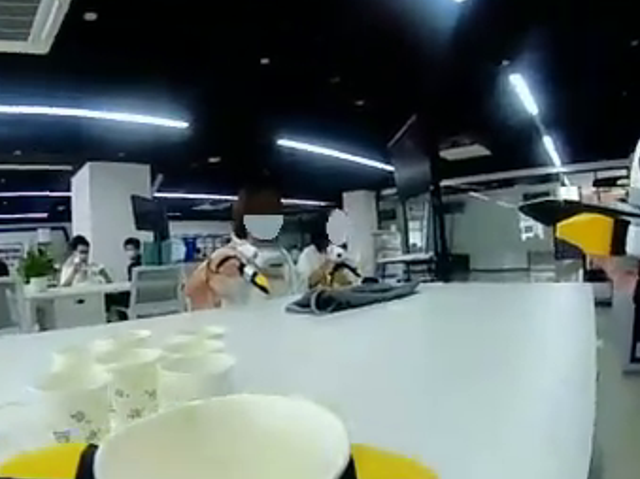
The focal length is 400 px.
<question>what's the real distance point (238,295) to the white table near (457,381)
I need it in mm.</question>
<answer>approx. 1154 mm</answer>
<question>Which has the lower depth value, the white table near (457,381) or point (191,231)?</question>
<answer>the white table near (457,381)</answer>
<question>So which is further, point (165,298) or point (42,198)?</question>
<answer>point (42,198)</answer>
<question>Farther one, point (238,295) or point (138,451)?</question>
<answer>point (238,295)</answer>
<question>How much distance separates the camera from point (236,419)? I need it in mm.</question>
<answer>approx. 103 mm</answer>
